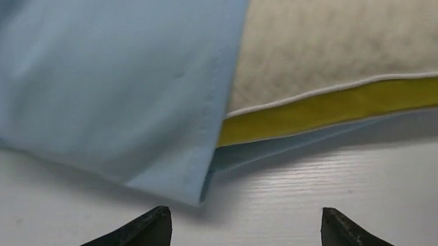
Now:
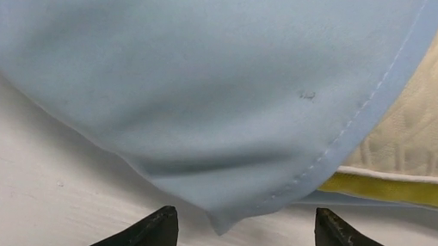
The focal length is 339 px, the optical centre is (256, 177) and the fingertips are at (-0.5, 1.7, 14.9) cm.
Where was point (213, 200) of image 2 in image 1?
[166, 184]
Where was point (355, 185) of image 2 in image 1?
[264, 123]
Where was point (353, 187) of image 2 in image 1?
[265, 126]
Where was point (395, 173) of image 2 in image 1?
[278, 99]
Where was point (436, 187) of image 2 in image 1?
[320, 97]
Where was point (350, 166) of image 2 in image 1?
[240, 108]
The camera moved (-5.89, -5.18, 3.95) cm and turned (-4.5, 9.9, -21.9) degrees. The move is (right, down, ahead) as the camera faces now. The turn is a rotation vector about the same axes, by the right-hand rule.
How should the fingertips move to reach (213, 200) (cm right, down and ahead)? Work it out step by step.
In image 1: (166, 184)
Lens distortion: small
Corrected for the turn = (166, 184) rotated by (4.5, -9.9, 21.9) degrees = (110, 109)
Shift in x = 110 - 213 = -103 px
Pixels from centre = 110 - 256 = -146 px
Depth = (focal length * move right - pixels from centre * move ahead) / shift = (339 * (-5.89) - (-146) * 3.95) / (-103) = (-1996.71 - (-576.7)) / (-103) = -1420.01 / (-103) = 13.8 cm
Right of the camera = (x - centre x) * depth / focal length = (213 - 256) * 13.8 / 339 = -1.8 cm
Down from the camera = (y - centre y) * depth / focal length = (200 - 177) * 13.8 / 339 = 0.9 cm
From the fingertips = (right, down, depth) - fingertips = (-1.8, 0.9, 13.8) - (-0.5, 1.7, 14.9) = (-1.3, -0.8, -1.1) cm
Is that point where the fingertips would close? maybe
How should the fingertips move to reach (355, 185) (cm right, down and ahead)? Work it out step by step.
In image 1: (264, 123)
Lens distortion: small
Corrected for the turn = (264, 123) rotated by (4.5, -9.9, 21.9) degrees = (231, 91)
Shift in x = 231 - 355 = -124 px
Pixels from centre = 231 - 256 = -25 px
Depth = (focal length * move right - pixels from centre * move ahead) / shift = (339 * (-5.89) - (-25) * 3.95) / (-124) = (-1996.71 - (-98.75)) / (-124) = -1897.96 / (-124) = 15.3 cm
Right of the camera = (x - centre x) * depth / focal length = (355 - 256) * 15.3 / 339 = 4.5 cm
Down from the camera = (y - centre y) * depth / focal length = (185 - 177) * 15.3 / 339 = 0.4 cm
From the fingertips = (right, down, depth) - fingertips = (4.5, 0.4, 15.3) - (-0.5, 1.7, 14.9) = (5.0, -1.3, 0.4) cm
Is that point where the fingertips would close? no
